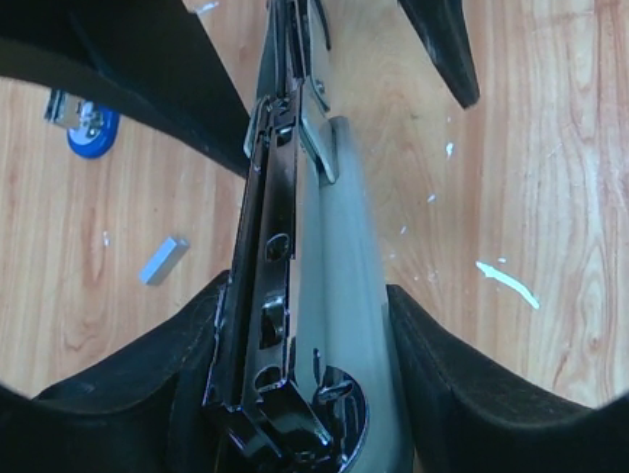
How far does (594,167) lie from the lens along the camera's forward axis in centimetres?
25.6

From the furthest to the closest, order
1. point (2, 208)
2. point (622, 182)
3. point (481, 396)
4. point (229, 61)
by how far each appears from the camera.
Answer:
point (2, 208), point (229, 61), point (622, 182), point (481, 396)

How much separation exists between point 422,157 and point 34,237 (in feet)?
0.875

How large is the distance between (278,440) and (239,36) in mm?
297

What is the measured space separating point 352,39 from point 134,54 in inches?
6.86

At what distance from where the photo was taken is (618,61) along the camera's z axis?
0.259 m

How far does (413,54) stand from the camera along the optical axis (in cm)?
29.8

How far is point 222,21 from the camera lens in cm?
34.9

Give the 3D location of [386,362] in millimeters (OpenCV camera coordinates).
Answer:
(14, 24, 107)

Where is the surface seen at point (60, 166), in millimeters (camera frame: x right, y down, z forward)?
(-173, -48, 384)

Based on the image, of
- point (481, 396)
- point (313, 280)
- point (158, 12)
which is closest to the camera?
point (481, 396)

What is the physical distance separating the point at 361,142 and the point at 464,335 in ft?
0.368

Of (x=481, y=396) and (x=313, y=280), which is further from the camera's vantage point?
(x=313, y=280)

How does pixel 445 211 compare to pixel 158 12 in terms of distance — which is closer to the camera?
pixel 158 12

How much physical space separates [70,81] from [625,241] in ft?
0.752

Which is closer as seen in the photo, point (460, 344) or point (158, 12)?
point (460, 344)

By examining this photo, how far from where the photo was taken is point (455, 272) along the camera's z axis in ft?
0.900

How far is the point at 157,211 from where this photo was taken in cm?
34.7

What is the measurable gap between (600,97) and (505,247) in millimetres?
82

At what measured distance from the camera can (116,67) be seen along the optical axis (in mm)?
157

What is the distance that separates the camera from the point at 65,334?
361 mm

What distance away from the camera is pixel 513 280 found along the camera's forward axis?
0.264m

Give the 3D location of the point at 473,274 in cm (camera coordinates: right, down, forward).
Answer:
(7.6, 1.8, 27.1)
